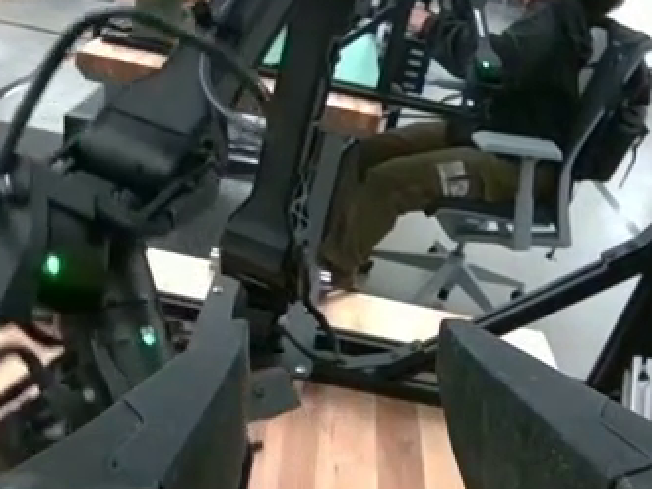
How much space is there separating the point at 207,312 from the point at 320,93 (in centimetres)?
28.5

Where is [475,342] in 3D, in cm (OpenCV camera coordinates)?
(2.2, 1.4, 9.6)

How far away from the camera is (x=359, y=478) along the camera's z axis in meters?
0.568

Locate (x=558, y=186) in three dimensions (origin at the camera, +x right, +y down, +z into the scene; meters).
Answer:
(0.726, -0.183, 2.036)

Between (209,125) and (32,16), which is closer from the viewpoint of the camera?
(209,125)

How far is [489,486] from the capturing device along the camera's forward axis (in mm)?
87

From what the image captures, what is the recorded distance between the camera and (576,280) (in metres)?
0.600

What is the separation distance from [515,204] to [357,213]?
0.506 meters

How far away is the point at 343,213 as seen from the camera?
2152 millimetres

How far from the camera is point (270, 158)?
0.544m

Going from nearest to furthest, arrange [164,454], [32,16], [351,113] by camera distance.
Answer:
1. [164,454]
2. [351,113]
3. [32,16]

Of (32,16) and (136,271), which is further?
(32,16)

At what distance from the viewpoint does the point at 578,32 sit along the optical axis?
1765 mm

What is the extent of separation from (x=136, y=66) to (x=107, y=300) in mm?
1379

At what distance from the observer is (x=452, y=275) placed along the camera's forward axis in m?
2.403

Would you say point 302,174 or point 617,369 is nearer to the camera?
point 302,174

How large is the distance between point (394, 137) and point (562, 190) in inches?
21.98

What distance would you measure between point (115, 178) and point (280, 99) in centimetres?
21.4

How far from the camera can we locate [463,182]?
206.5cm

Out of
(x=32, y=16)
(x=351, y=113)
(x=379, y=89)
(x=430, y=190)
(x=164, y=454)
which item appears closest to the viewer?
(x=164, y=454)

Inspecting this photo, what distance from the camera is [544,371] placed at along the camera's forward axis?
0.085m

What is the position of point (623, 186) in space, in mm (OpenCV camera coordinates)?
(1717, -338, 3769)

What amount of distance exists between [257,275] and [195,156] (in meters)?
0.263
